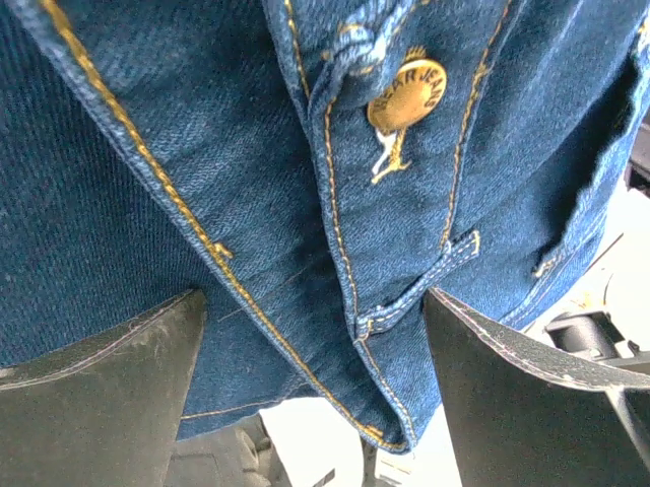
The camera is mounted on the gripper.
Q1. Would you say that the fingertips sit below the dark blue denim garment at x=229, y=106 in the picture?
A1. Yes.

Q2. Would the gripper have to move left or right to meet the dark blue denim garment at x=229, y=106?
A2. The dark blue denim garment at x=229, y=106? left.

